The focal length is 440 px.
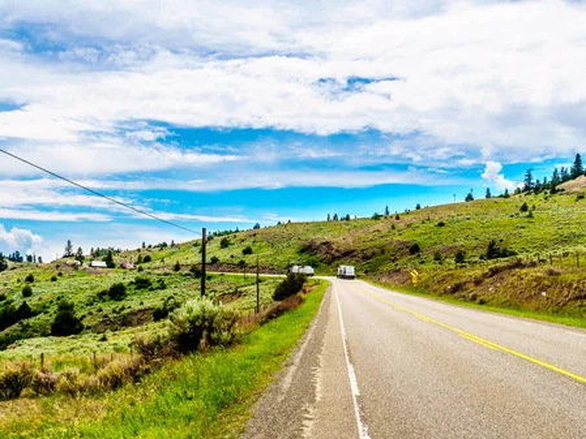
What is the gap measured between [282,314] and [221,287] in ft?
166

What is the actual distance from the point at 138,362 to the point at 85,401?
137 inches

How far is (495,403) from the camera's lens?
23.2 ft

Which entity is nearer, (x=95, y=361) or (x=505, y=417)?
(x=505, y=417)

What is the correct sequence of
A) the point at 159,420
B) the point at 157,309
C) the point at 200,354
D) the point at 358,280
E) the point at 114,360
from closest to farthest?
the point at 159,420
the point at 200,354
the point at 114,360
the point at 157,309
the point at 358,280

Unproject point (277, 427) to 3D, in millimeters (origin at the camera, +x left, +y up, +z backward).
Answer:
(223, -3128, -6670)

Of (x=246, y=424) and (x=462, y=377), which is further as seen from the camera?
(x=462, y=377)

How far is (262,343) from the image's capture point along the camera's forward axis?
15652mm

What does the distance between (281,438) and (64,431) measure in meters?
4.42

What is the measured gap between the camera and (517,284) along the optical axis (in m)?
28.9

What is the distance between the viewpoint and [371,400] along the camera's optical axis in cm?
771

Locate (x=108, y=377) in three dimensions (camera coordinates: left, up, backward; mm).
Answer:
(5765, -4990, -14485)

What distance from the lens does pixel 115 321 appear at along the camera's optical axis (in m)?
64.0

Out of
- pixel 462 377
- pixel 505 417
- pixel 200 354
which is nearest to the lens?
pixel 505 417

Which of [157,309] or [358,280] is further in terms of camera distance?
[358,280]

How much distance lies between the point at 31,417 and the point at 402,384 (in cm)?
934

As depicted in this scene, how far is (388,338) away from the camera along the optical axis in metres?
15.2

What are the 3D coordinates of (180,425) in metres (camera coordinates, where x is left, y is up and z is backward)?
(1.75, -3.25, -7.14)

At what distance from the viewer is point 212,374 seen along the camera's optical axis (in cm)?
1068

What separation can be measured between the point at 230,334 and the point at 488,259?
4551cm

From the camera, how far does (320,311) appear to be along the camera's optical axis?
87.4 feet

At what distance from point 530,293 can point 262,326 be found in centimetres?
1688

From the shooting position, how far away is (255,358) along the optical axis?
12668mm
